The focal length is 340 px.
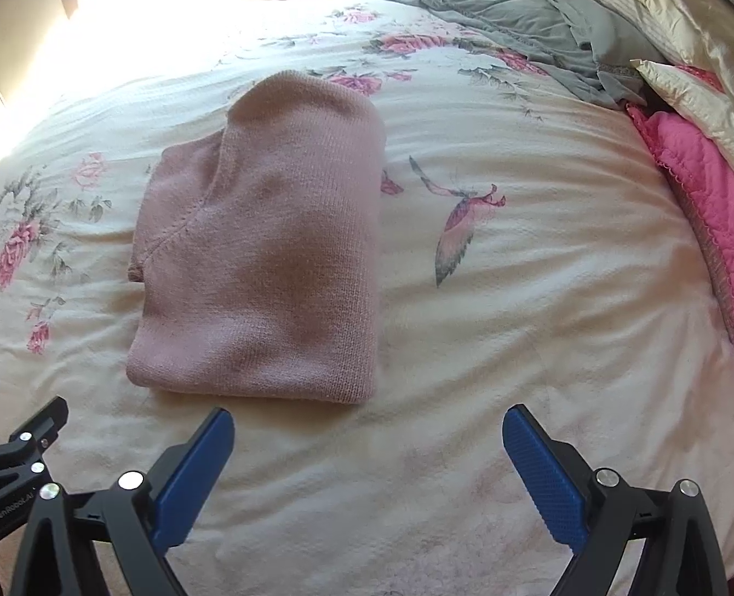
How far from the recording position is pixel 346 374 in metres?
0.22

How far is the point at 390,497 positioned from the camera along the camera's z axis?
0.687 ft

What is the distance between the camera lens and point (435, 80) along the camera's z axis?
1.239 ft

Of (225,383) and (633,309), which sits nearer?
(225,383)

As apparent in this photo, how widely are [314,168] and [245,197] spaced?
0.07m

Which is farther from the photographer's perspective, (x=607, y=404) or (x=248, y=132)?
(x=248, y=132)

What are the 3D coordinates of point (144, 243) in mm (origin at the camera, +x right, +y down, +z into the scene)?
(-197, -50, 249)

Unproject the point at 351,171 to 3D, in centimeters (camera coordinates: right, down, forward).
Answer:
(-1.1, -9.6, 24.4)

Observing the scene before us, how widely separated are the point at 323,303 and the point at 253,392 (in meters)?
0.09

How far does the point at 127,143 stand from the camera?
0.39 meters

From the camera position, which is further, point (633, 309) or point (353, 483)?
point (633, 309)

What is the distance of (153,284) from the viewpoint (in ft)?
0.79

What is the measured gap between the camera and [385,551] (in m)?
0.19

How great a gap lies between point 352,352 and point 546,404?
168mm

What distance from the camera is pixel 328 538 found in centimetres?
19.6

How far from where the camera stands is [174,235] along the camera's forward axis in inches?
10.31

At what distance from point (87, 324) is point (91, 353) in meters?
0.04
